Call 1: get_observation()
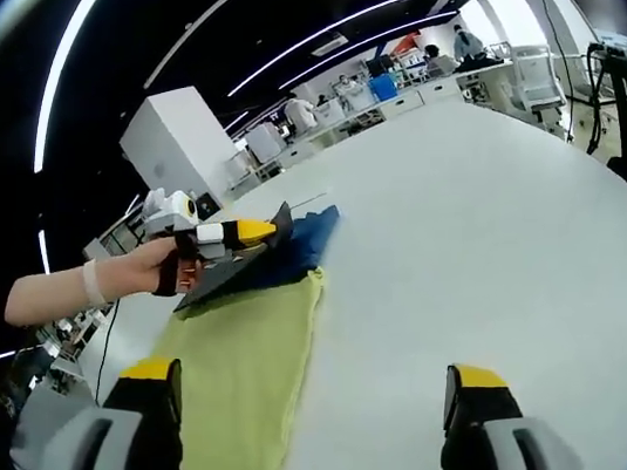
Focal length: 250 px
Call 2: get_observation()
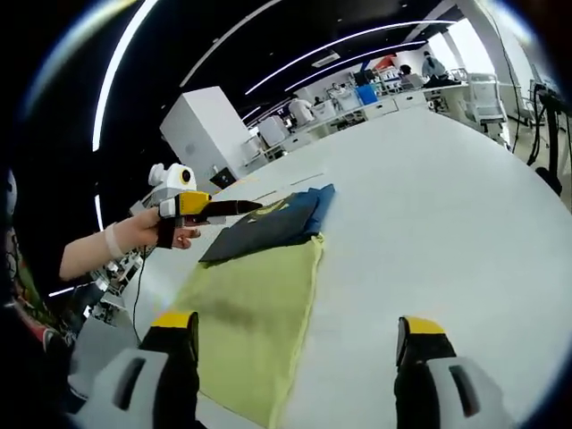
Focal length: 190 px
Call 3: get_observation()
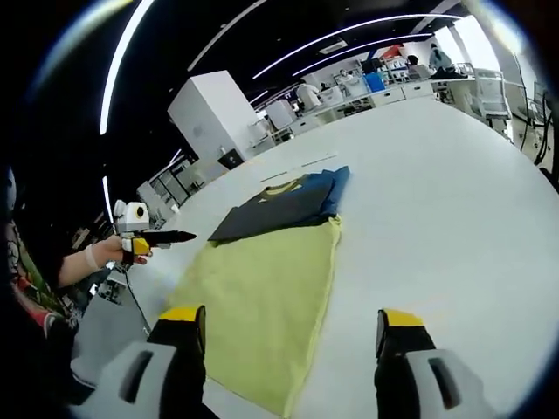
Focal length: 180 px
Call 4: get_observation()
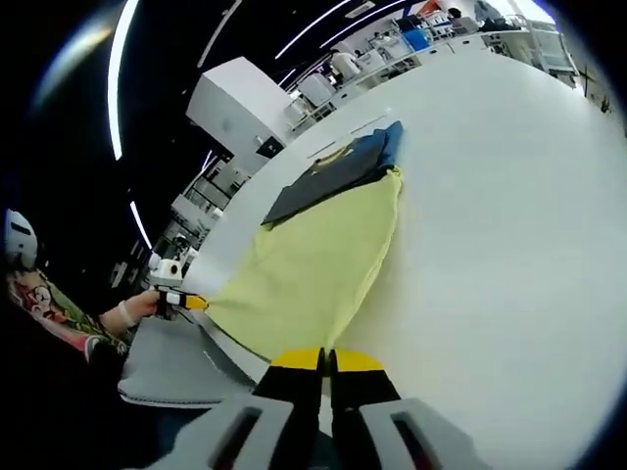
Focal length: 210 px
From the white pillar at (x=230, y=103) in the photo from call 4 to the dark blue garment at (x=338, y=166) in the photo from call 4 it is 295.2 cm.
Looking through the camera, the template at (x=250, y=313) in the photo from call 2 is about 21.8 cm away.
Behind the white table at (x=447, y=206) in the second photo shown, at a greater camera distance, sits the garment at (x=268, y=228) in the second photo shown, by 19.6 cm.
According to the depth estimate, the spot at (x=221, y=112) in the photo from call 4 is 229.4 cm from the camera.
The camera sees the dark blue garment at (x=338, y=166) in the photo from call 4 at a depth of 36.6 cm.
